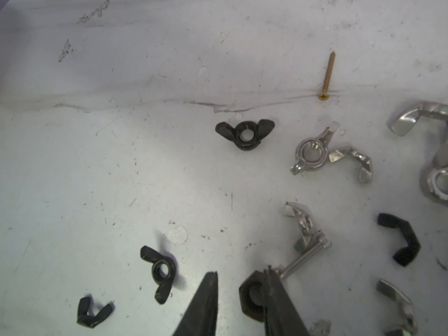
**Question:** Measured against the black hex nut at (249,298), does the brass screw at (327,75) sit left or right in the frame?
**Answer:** Right

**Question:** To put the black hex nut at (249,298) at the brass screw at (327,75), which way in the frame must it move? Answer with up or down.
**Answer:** Up

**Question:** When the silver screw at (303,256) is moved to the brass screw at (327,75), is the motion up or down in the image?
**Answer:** Up

